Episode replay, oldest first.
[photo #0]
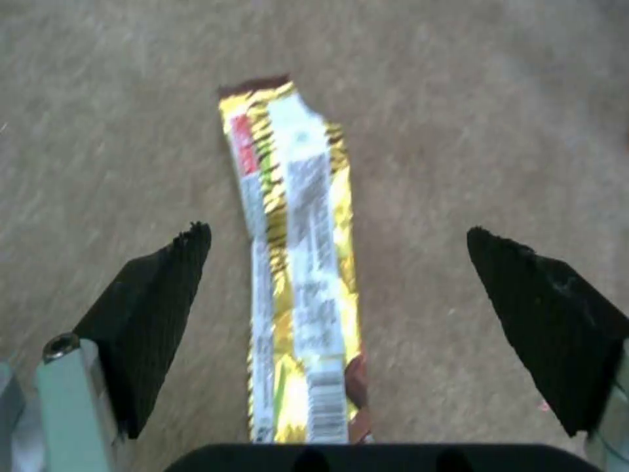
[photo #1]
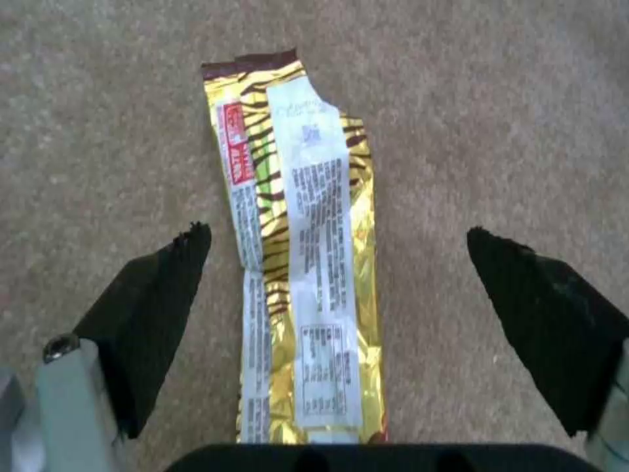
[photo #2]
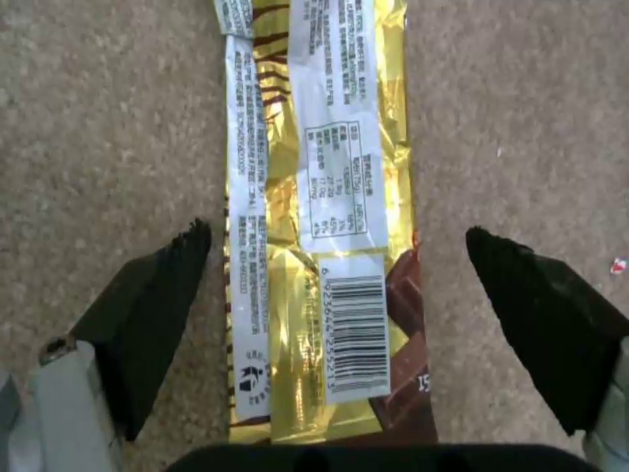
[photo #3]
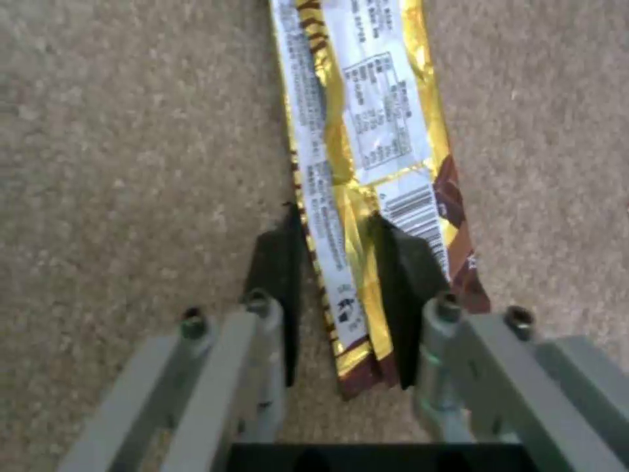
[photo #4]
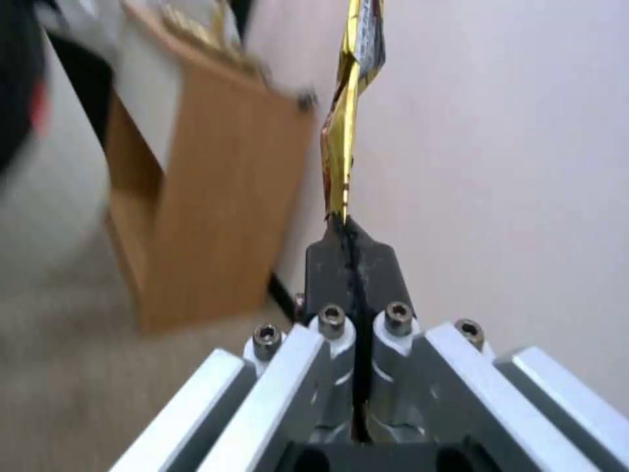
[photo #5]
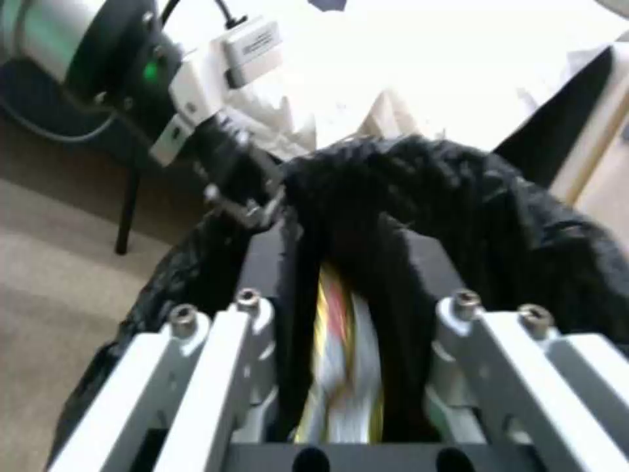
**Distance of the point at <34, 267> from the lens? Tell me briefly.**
Roughly 0.645 m from the viewpoint.

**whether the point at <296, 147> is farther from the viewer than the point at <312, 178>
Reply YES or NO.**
YES.

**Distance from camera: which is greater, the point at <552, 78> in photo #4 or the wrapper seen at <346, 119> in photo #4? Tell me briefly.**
the point at <552, 78> in photo #4

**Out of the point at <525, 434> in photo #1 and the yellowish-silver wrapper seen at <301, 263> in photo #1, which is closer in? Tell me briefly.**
The yellowish-silver wrapper seen at <301, 263> in photo #1.

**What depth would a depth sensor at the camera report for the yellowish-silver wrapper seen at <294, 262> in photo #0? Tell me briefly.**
0.217 m from the camera.

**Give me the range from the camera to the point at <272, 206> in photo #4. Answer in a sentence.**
The depth is 0.786 m.

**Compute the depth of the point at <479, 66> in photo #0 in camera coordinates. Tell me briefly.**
0.332 m from the camera.

